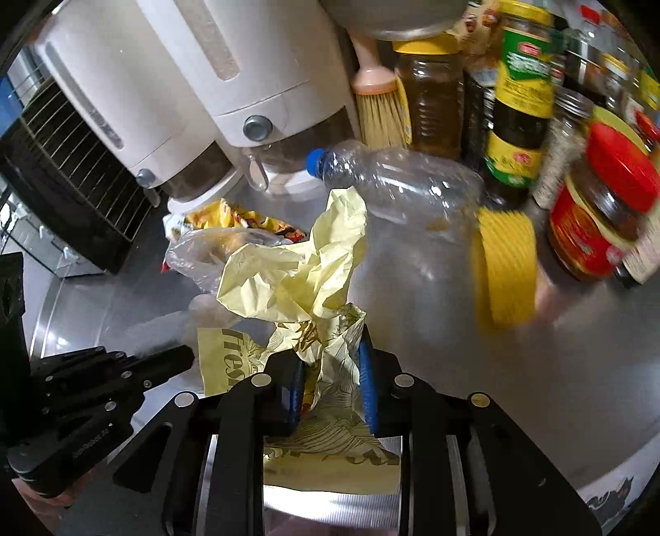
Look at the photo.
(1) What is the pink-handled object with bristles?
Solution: A brush
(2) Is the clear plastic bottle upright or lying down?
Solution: Lying down
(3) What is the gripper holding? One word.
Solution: Wrapper
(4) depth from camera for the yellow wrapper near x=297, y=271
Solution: 0.090 metres
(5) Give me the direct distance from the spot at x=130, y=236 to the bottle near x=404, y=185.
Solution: 0.449 metres
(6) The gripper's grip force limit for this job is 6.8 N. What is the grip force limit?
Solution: The grip force limit is 6.8 N.
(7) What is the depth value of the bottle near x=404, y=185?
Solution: 0.166 metres
